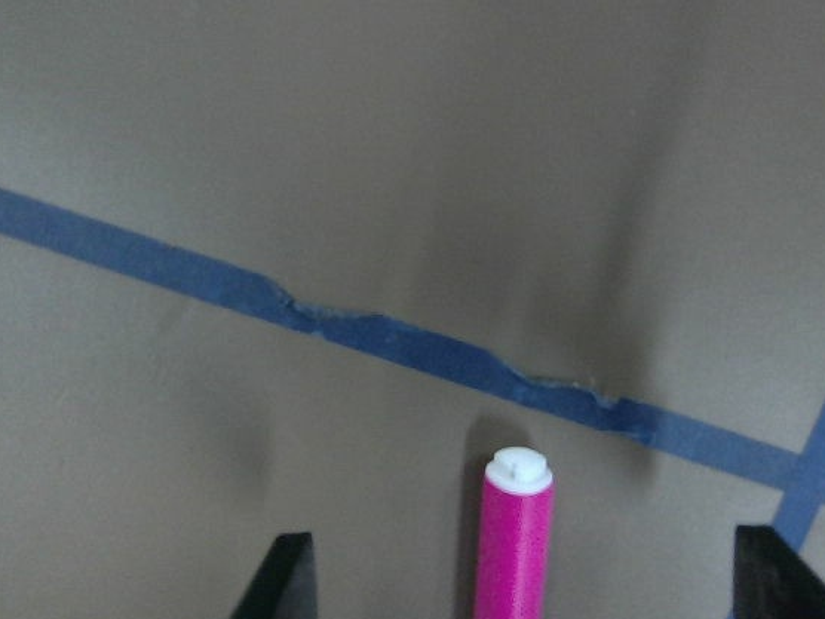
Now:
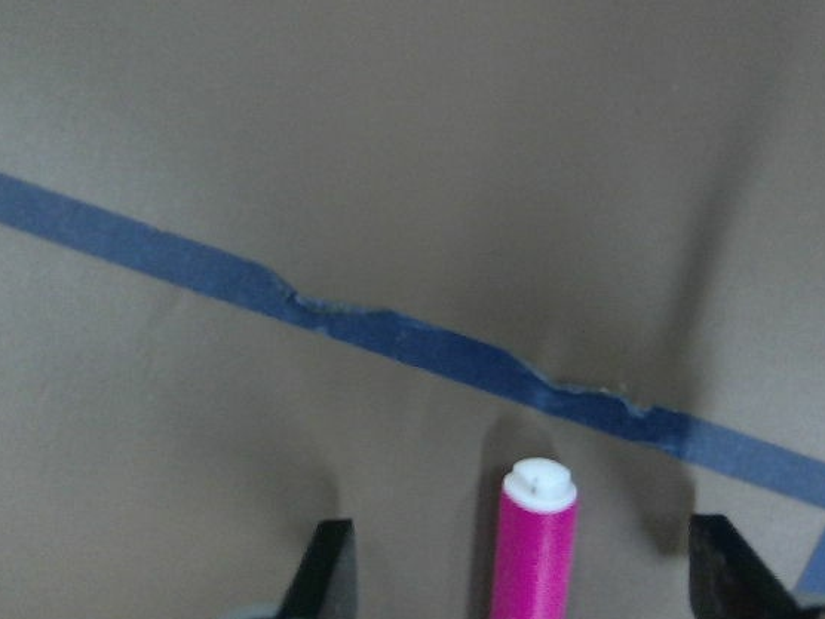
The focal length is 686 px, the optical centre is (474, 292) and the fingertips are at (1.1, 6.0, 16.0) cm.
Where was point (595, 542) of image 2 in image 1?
[571, 522]
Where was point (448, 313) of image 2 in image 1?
[432, 317]
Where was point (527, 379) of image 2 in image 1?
[505, 375]
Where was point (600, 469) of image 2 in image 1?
[573, 456]
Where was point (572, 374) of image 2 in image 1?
[545, 370]
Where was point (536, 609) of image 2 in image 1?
[518, 587]
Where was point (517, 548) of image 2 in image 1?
[500, 530]
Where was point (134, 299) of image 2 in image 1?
[145, 308]
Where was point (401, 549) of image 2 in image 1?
[391, 535]
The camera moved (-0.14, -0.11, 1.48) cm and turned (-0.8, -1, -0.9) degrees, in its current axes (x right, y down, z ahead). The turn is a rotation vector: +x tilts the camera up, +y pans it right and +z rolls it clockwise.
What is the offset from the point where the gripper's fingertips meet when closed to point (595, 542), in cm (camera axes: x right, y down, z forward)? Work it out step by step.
Match in image 1: (571, 522)
Lens distortion: small
Corrected for the turn = (571, 522) rotated by (0.8, 1, 0.9) degrees = (579, 514)
Disparity in y = 514 - 542 = -28 px
Pixels from centre = 514 - 292 = 222 px
Depth = (focal length × move down - pixels from centre × move ahead) / disparity = (686 × (-0.11) - 222 × 1.48) / (-28) = (-75.46 - 328.56) / (-28) = -404.02 / (-28) = 14.4 cm
Right of the camera = (x - centre x) × depth / focal length = (595 - 474) × 14.4 / 686 = 2.5 cm
Down from the camera = (y - centre y) × depth / focal length = (542 - 292) × 14.4 / 686 = 5.2 cm
From the fingertips = (right, down, depth) - fingertips = (2.5, 5.2, 14.4) - (1.1, 6.0, 16.0) = (1.4, -0.8, -1.6) cm
Between the fingers? yes
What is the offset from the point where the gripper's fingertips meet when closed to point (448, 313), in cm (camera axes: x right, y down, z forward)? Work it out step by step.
Match in image 1: (432, 317)
Lens distortion: small
Corrected for the turn = (432, 317) rotated by (0.8, 1, 0.9) degrees = (444, 307)
Disparity in y = 307 - 313 = -6 px, too small to triangulate
Estimated depth ≈ 14.3 cm
Right of the camera = (x - centre x) × depth / focal length = (448 - 474) × 14.3 / 686 = -0.5 cm
Down from the camera = (y - centre y) × depth / focal length = (313 - 292) × 14.3 / 686 = 0.4 cm
From the fingertips = (right, down, depth) - fingertips = (-0.5, 0.4, 14.3) - (1.1, 6.0, 16.0) = (-1.6, -5.6, -1.7) cm
Between the fingers? no
